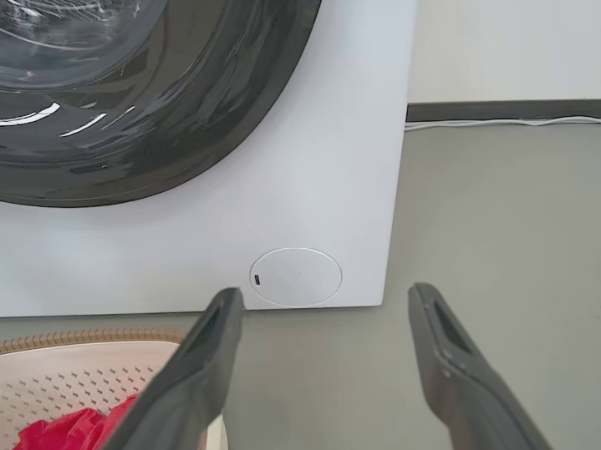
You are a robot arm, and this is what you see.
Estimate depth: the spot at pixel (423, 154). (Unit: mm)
That's 887 mm.

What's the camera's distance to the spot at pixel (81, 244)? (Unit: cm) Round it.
The depth is 48 cm.

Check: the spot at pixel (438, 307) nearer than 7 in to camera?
Yes

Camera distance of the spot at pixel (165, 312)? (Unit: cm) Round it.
Approximately 58 cm.

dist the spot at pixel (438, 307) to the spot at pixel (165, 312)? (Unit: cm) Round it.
It comes to 55 cm.

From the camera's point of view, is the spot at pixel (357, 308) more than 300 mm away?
Yes

